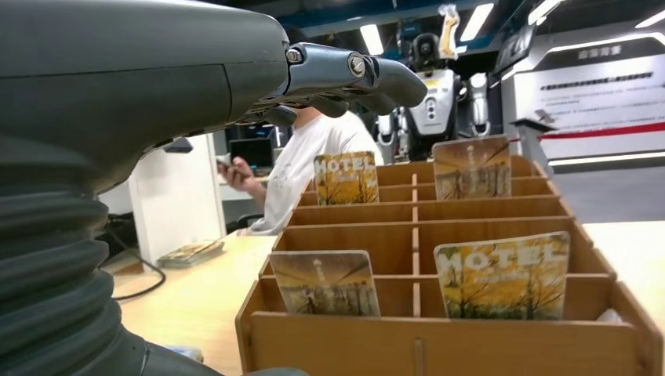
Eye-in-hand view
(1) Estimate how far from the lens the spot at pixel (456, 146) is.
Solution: about 7.6 inches
